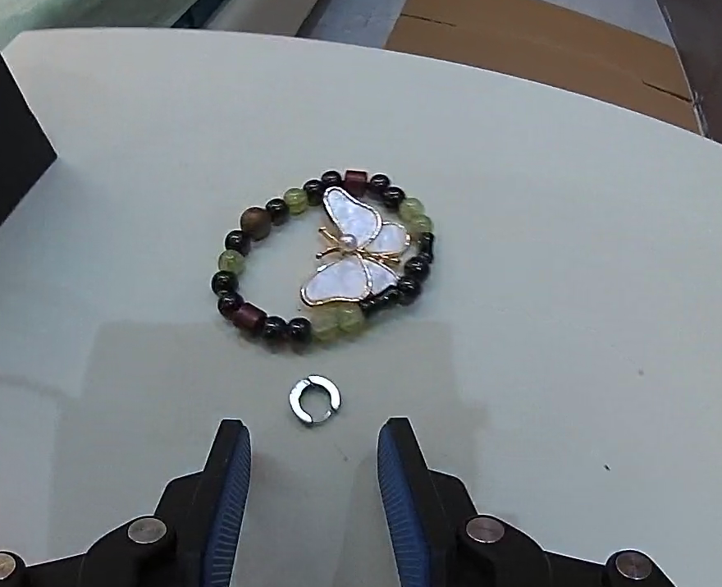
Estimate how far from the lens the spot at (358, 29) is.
947 mm.
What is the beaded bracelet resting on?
The beaded bracelet is resting on a white table.
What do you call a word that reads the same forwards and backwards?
A palindrome
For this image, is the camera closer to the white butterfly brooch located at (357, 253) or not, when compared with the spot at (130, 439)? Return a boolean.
False
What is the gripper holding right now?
Nothing
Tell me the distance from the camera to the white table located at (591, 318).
150 mm.
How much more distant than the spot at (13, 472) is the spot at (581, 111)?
74 mm.
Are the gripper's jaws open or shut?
The gripper's jaws are open.
